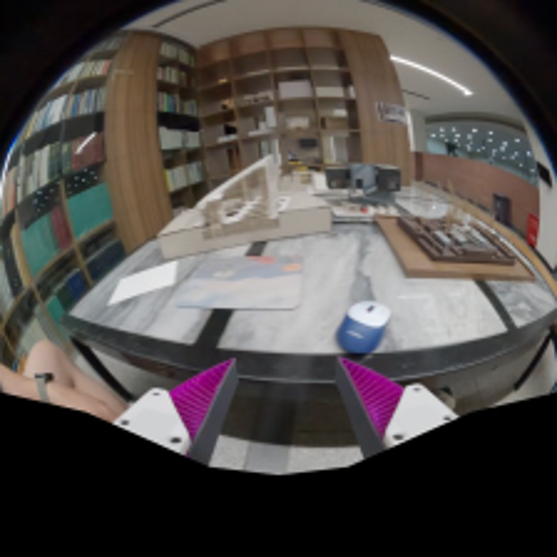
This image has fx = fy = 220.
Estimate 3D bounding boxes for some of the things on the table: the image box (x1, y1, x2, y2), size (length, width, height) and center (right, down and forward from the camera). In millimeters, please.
1. blue and white mouse: [338, 301, 390, 353], [82, 56, 39], [120, 70, 279] mm

